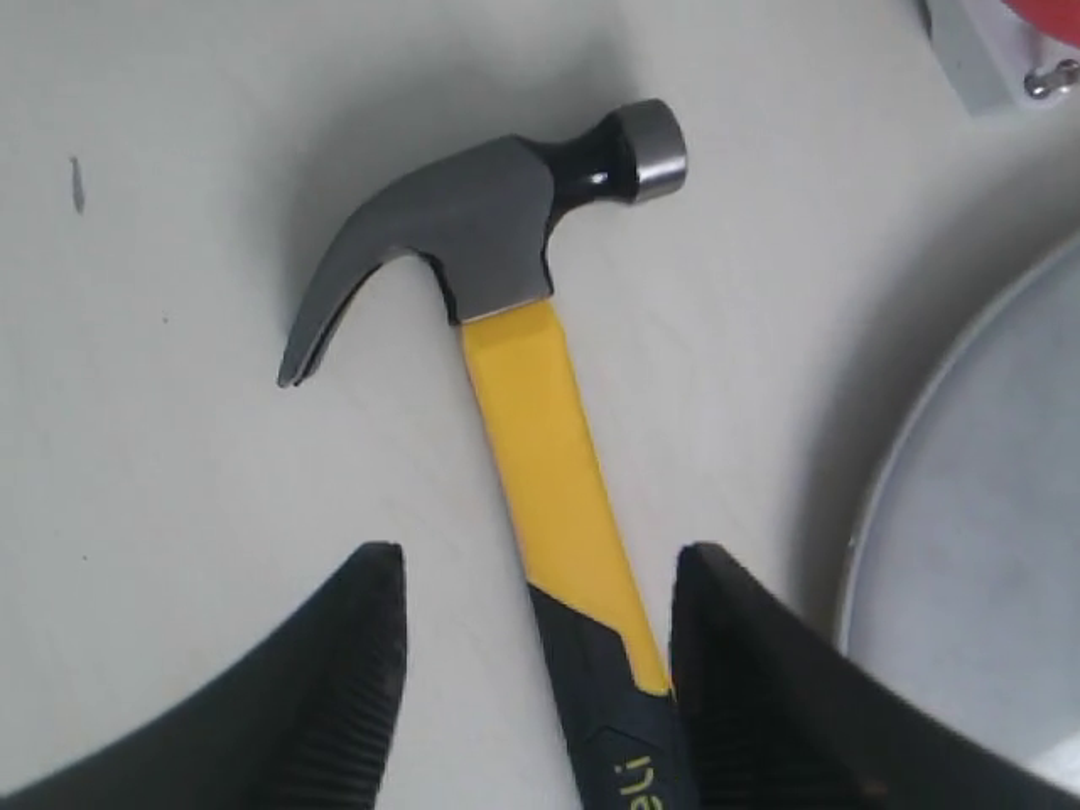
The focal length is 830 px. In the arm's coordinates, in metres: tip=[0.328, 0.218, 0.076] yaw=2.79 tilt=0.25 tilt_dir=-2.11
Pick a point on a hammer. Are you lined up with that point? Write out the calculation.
Hammer: at (540, 458)
Going straight down, the gripper lands at: (514, 469)
Error right in the picture ≈ 0.006 m
Error up in the picture ≈ 0.003 m
Picture right, in the arm's axes = (cos(yaw), sin(yaw)) = (cos(2.79), sin(2.79)) = (-0.939, 0.344)
Picture up, in the arm's axes = (-sin(yaw), cos(yaw)) = (-0.344, -0.939)
Move = error right × picture right + error up × picture up = 0.006 × (-0.939, 0.344) + 0.003 × (-0.344, -0.939) = (-0.007, -0.001) m
Target = tip + move = (0.328, 0.218) + (-0.007, -0.001) = (0.321, 0.217) m
Length of the move = √((-0.007)² + (-0.001)²) = 0.007 m
Lined up (within 0.02 m)? 0.007 < 0.02, so yes
